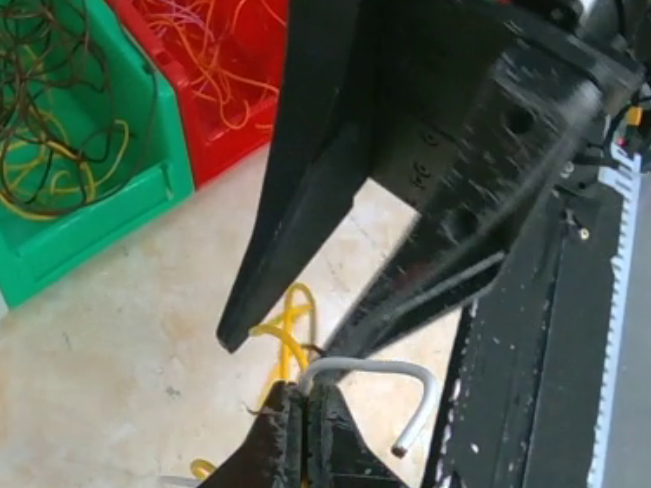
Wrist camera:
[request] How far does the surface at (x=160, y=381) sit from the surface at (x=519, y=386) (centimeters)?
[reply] 24.7
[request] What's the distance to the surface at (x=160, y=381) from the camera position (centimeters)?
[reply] 41.0
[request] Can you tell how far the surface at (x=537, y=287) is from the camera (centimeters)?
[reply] 54.6
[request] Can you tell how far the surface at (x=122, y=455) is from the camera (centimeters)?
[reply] 38.7
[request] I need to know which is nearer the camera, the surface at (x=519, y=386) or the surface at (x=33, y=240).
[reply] surface at (x=33, y=240)
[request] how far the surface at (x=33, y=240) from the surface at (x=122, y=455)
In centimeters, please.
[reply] 12.1
